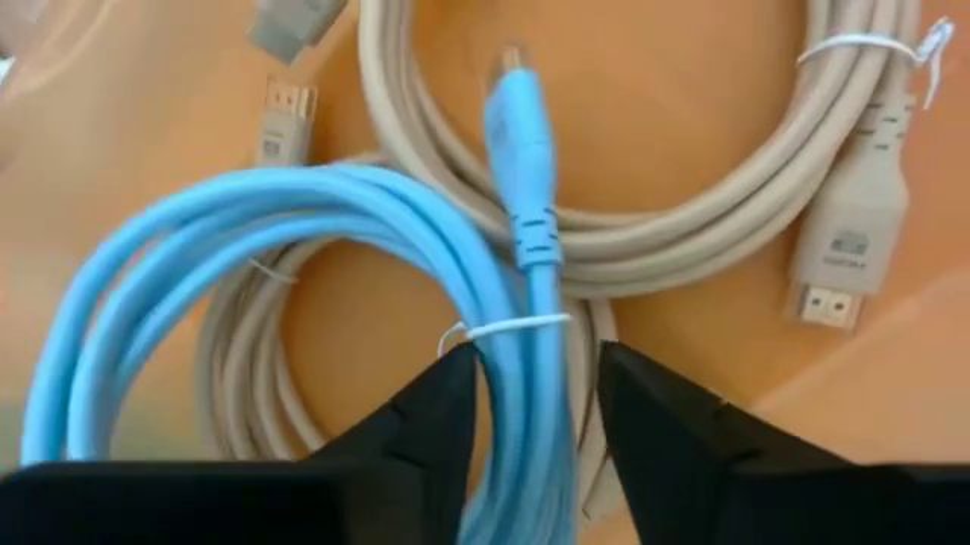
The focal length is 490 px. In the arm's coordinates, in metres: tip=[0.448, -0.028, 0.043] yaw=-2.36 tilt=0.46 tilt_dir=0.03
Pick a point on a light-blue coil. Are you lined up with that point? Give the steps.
Light-blue coil: pixel (320, 227)
Where the gripper would land: (535, 359)
Gap right in the image: about -0.052 m
Gap up in the image: about 0.029 m
Image right, in the arm's axes = (cos(yaw), sin(yaw)) = (cos(-2.36), sin(-2.36)) = (-0.710, -0.704)
Image up, in the arm's axes = (-sin(yaw), cos(yaw)) = (0.704, -0.710)
Move = gap right * image right + gap up * image up = -0.052 * (-0.710, -0.704) + 0.029 * (0.704, -0.710) = (0.057, 0.016) m
Target = tip + move = (0.448, -0.028) + (0.057, 0.016) = (0.505, -0.012) m
Distance to move = sqrt(0.057^2 + 0.016^2) = 0.059 m
Lined up (within 0.02 m)? 0.059 >= 0.02, so no
